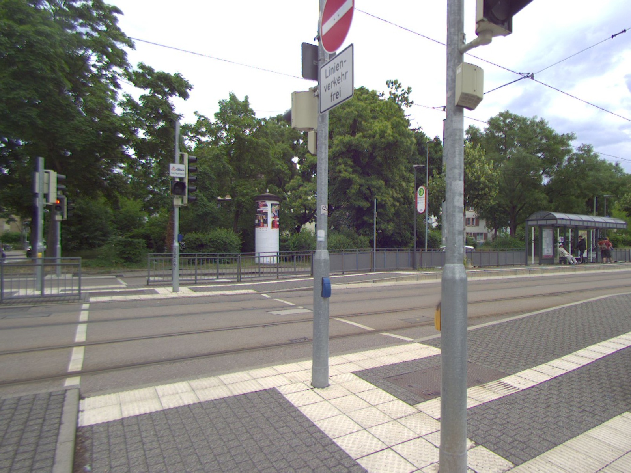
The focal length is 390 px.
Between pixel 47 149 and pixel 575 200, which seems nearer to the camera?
pixel 47 149

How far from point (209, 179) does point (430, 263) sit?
46.7ft

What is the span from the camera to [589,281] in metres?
13.4

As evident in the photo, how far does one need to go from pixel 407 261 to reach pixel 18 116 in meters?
15.7

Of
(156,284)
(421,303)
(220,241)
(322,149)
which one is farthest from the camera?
(220,241)

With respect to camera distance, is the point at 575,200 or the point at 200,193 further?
the point at 575,200

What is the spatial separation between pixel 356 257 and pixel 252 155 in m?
19.1

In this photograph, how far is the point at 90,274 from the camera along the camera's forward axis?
54.9 ft

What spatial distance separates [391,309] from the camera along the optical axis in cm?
811

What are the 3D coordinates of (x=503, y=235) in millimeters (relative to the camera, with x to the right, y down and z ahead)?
(17965, -92, 35959)

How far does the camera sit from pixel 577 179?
110 ft

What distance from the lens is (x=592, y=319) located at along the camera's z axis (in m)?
6.05

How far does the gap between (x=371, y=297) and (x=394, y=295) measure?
71cm

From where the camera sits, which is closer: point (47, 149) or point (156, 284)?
point (156, 284)

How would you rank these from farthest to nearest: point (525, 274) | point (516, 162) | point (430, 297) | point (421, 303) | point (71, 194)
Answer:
point (516, 162) > point (71, 194) > point (525, 274) > point (430, 297) > point (421, 303)

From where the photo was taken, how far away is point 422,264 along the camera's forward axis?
17330 mm

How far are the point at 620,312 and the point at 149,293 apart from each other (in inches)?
396

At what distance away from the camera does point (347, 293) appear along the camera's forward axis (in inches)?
410

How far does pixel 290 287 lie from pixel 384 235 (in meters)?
18.2

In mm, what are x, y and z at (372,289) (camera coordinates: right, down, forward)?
(1683, 1509, 11325)

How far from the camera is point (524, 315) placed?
21.3 feet

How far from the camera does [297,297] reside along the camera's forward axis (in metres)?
9.74

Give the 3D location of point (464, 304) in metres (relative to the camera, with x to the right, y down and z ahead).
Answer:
(3.41, 1.49, 8.65)
